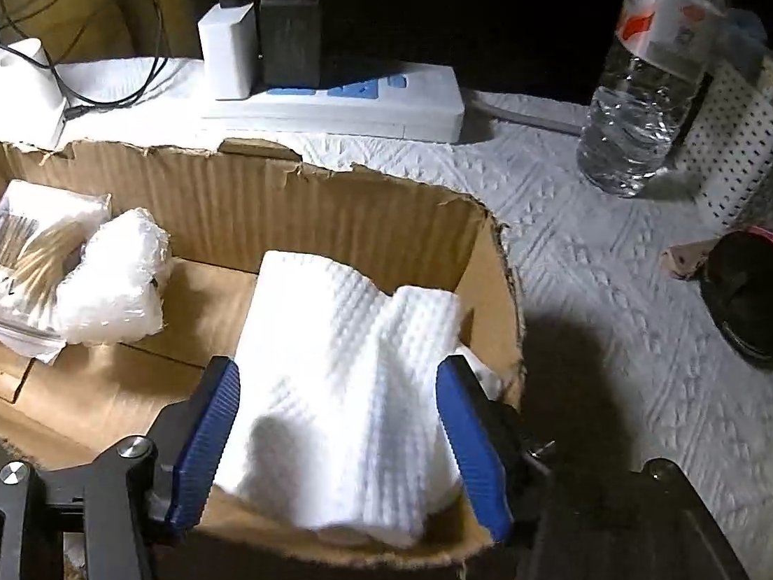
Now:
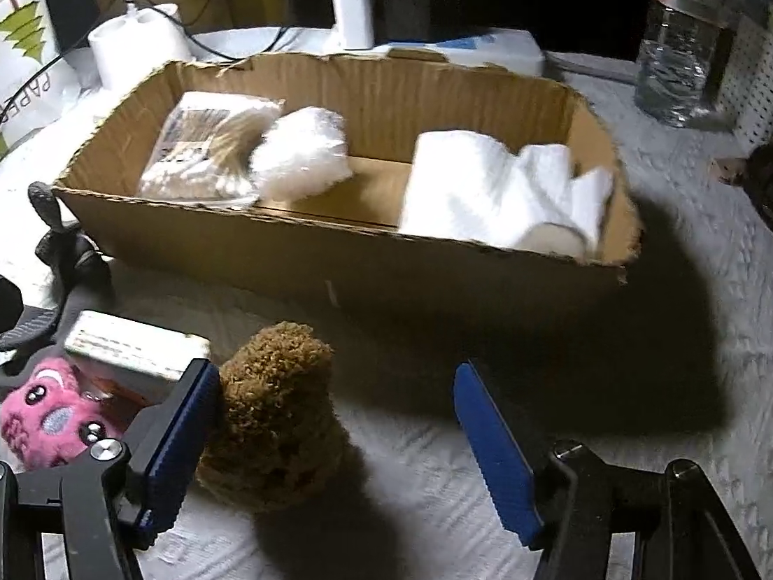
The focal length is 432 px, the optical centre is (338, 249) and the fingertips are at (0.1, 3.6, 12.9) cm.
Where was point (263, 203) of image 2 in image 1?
[79, 343]
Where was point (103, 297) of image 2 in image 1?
out of view
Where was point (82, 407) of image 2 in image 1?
out of view
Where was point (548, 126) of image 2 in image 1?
[441, 247]
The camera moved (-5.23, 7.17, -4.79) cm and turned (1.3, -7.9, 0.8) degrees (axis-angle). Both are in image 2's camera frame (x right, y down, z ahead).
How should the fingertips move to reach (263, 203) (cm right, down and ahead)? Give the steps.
Same point in image 1: (79, 343)
Lens distortion: too large to triangulate
Depth by eye ≈ 23.9 cm
Right of the camera = (x - centre x) * depth / focal length = (263 - 338) * 23.9 / 432 = -4.1 cm
Down from the camera = (y - centre y) * depth / focal length = (203 - 249) * 23.9 / 432 = -2.5 cm
Offset = (right, down, depth) - fingertips = (-4.1, -2.5, 23.9) - (0.1, 3.6, 12.9) = (-4.2, -6.1, 11.0) cm
Would closing now pinch that exact spot? no
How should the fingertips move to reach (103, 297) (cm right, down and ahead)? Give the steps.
Same point in image 1: out of view, so can't triangulate
Depth by eye ≈ 19.6 cm
Right of the camera ≈ -11.9 cm
Down from the camera ≈ 2.5 cm
Offset = (right, down, depth) - fingertips = (-11.9, 2.5, 19.6) - (0.1, 3.6, 12.9) = (-12.0, -1.1, 6.7) cm
Would closing now pinch that exact spot? no
